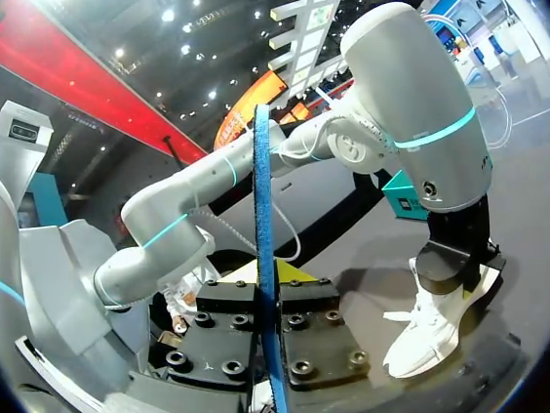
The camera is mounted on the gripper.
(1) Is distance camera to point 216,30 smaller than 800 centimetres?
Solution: Yes
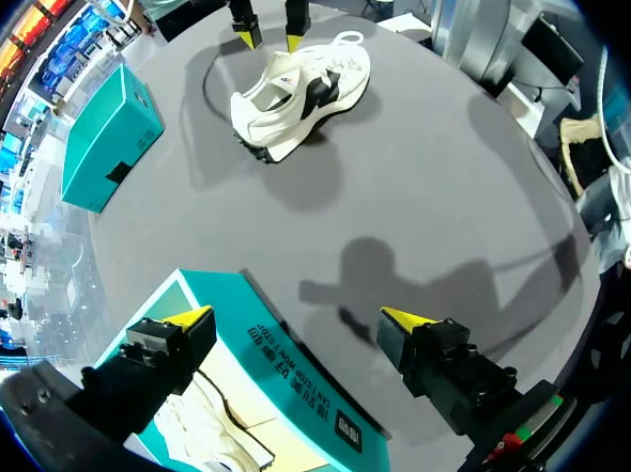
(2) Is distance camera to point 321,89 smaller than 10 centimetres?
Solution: No
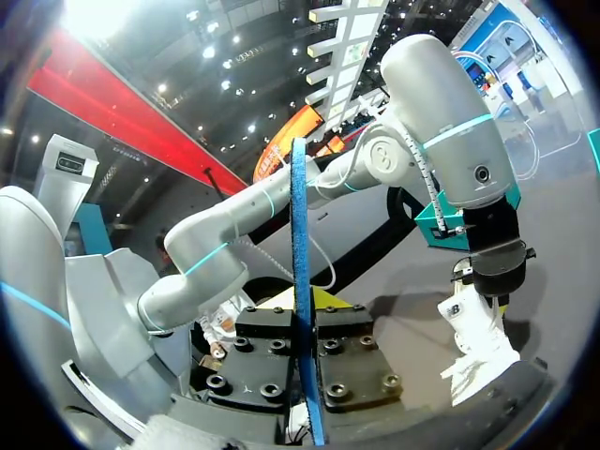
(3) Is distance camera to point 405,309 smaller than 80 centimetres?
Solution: Yes
